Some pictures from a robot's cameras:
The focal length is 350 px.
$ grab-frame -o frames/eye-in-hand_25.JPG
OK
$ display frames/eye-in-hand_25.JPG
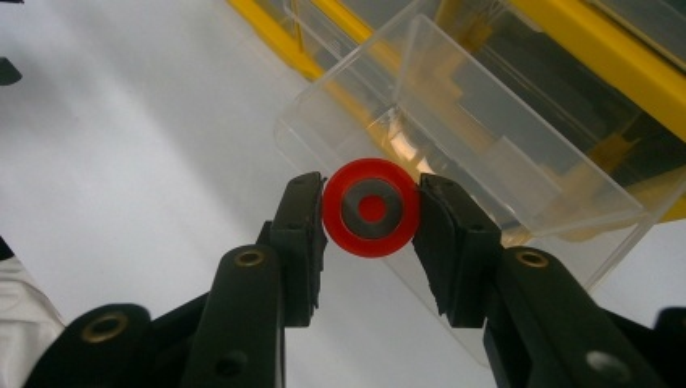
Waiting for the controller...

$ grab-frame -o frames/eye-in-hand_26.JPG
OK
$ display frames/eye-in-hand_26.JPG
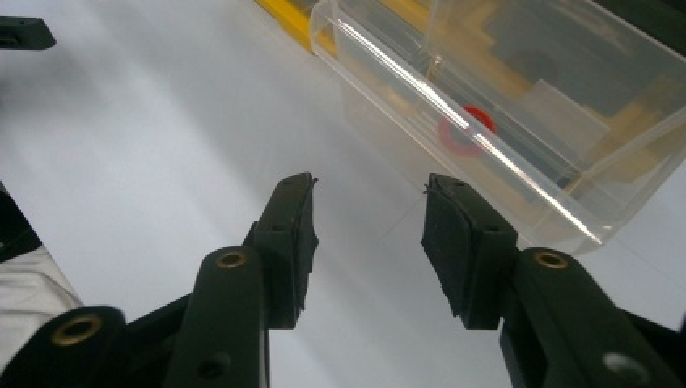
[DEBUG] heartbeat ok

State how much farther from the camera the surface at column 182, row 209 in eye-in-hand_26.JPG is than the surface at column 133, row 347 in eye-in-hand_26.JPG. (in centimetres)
roughly 24.5cm
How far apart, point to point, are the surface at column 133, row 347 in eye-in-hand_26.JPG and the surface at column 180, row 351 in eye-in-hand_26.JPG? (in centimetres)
roughly 1.7cm
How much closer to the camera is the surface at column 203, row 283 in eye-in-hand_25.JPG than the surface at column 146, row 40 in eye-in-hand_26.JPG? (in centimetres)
6.9cm
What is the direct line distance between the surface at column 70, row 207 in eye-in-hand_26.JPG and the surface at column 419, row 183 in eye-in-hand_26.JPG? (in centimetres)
roughly 30.8cm
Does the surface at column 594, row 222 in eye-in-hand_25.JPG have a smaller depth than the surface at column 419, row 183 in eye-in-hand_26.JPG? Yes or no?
yes
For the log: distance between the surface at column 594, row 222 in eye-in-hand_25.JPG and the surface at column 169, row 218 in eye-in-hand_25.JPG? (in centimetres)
roughly 31.1cm
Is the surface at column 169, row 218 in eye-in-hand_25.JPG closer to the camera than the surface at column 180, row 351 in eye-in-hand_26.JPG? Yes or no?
no
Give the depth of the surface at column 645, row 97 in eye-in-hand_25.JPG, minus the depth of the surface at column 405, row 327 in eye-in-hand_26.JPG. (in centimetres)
-15.0cm
